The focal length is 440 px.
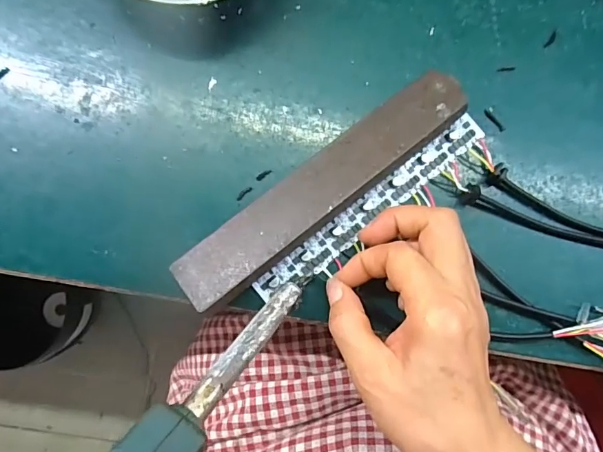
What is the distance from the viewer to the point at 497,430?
0.22 metres

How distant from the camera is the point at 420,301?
8.23 inches

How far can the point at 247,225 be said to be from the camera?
0.831 feet

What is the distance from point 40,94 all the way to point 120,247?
0.342 feet

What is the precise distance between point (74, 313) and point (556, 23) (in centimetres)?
83.6

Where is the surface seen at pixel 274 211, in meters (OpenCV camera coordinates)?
(-0.015, -0.008, 0.255)

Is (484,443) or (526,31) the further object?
(526,31)

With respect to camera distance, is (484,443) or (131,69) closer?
(484,443)

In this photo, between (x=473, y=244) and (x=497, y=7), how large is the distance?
6.43 inches

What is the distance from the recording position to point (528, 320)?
275mm

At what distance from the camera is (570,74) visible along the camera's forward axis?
29.8 cm

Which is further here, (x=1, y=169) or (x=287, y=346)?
(x=287, y=346)

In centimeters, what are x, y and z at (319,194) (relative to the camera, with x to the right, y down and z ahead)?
(1.0, -1.8, 25.5)

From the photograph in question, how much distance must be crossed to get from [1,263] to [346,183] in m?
0.20

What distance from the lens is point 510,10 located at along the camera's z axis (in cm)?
29.7

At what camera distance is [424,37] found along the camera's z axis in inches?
11.49

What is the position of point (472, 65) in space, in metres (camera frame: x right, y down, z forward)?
(0.114, -0.108, 0.293)

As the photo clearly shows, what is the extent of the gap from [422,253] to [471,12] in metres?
0.18

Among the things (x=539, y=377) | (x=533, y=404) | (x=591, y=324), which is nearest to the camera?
(x=591, y=324)

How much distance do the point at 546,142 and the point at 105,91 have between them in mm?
283

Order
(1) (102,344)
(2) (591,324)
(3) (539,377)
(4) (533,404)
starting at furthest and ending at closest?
(1) (102,344) → (3) (539,377) → (4) (533,404) → (2) (591,324)

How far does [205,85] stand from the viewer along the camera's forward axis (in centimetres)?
27.8

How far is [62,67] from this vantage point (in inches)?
10.77
